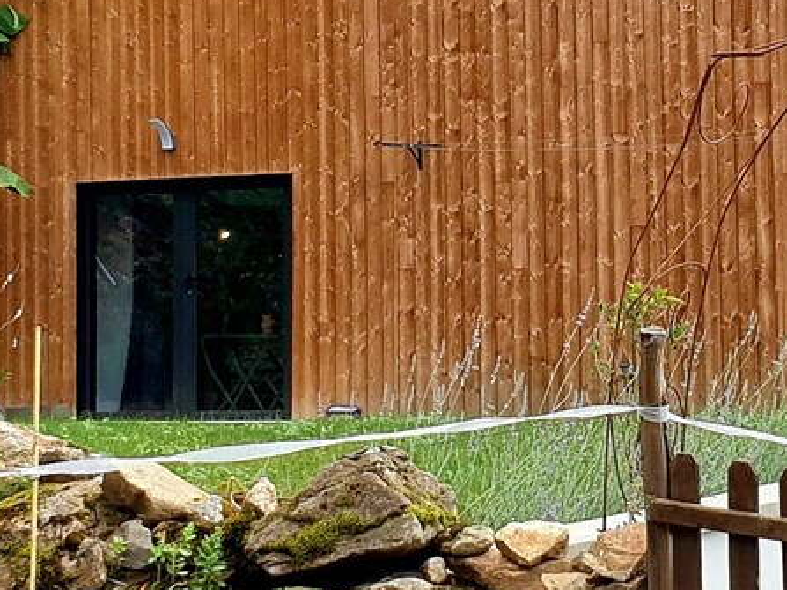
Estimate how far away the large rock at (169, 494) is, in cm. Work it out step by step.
Edge pixels: (107, 471), (217, 524)
Actual size ≈ 40.9 cm
Size in pixels = √((217 − 107)² + (524 − 471)²) = 122 px
Focal length ≈ 2480 px
Depth = focal length × actual size ÷ size in pixels = 2480 × 40.9 ÷ 122 = 831.4 cm
